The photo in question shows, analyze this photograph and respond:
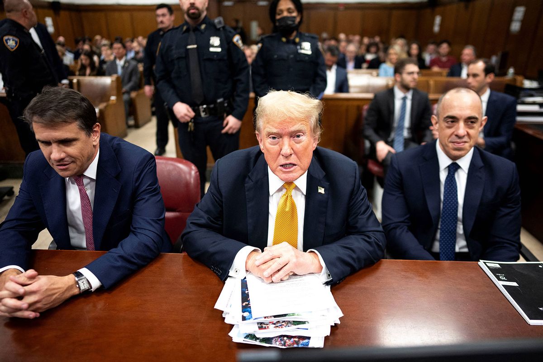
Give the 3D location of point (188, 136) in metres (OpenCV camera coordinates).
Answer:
(-0.71, -0.37, 2.95)

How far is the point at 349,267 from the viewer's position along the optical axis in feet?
4.06

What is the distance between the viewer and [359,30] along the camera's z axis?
13953 mm

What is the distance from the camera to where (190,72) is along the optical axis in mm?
2779

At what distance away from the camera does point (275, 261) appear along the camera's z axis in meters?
1.17

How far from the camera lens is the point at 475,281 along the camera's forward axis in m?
1.20

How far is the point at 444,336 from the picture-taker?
973 millimetres

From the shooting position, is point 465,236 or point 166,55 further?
point 166,55

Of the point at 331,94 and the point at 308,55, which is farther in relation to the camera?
the point at 331,94

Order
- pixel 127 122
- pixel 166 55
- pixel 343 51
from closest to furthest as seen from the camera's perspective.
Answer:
pixel 166 55, pixel 127 122, pixel 343 51

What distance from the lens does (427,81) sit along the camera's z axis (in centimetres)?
512

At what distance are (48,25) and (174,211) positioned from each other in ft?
43.1

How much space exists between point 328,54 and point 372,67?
3.90m

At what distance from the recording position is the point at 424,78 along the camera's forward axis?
16.9 ft

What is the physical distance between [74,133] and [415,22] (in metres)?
14.9

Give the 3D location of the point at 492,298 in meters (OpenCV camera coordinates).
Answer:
(0.71, 0.38, 1.12)

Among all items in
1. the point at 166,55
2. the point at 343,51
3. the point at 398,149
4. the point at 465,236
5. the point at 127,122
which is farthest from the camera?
the point at 343,51

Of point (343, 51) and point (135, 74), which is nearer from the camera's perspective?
point (135, 74)

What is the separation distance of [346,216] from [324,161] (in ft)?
0.83

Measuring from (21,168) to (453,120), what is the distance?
4.81 metres

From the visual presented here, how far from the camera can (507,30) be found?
8172 mm

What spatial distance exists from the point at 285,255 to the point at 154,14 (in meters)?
14.3

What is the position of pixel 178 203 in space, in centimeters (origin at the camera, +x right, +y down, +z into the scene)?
(-47, 11, 176)
